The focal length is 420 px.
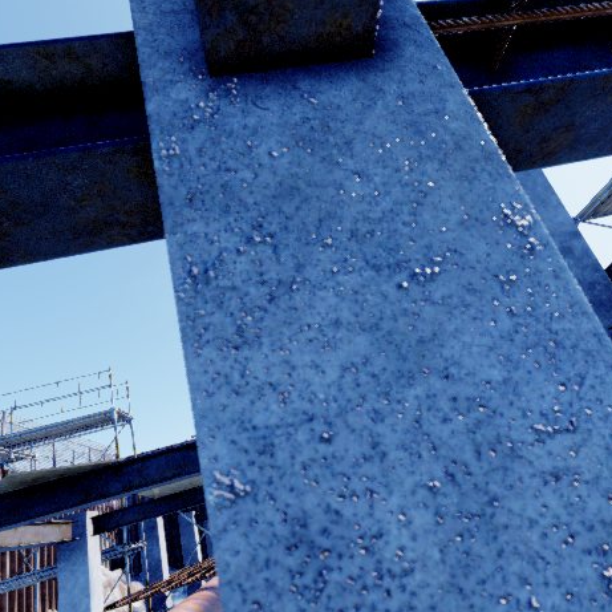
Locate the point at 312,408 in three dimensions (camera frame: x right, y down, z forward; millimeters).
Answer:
(11, 136, 557)

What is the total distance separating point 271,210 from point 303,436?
36 cm

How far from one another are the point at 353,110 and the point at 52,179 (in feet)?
2.16

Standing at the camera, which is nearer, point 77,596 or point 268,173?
point 268,173

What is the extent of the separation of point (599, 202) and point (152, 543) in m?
15.6

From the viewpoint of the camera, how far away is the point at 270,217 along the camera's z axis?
0.69 m

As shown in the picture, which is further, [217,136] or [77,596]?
[77,596]

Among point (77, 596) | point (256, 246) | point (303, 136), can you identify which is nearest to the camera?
point (256, 246)

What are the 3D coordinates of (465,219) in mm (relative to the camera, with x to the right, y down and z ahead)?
(267, -143, 696)

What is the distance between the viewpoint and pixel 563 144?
1.27 m

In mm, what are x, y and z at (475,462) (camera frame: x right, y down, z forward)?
(219, 202, 527)

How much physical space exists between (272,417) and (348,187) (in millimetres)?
401

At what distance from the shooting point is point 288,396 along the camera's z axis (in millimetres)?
564

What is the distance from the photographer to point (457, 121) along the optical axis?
0.80 meters

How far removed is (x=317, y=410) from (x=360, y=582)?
0.66 ft

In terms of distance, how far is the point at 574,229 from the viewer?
686 cm

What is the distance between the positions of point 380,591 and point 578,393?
371mm

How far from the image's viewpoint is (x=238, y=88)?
822mm

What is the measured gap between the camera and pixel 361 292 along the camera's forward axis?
0.63m

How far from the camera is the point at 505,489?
0.51 m

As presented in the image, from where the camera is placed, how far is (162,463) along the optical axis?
549 cm

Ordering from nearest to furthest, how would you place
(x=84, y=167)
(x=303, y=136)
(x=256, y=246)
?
(x=256, y=246) → (x=303, y=136) → (x=84, y=167)

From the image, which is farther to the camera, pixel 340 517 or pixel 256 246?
pixel 256 246
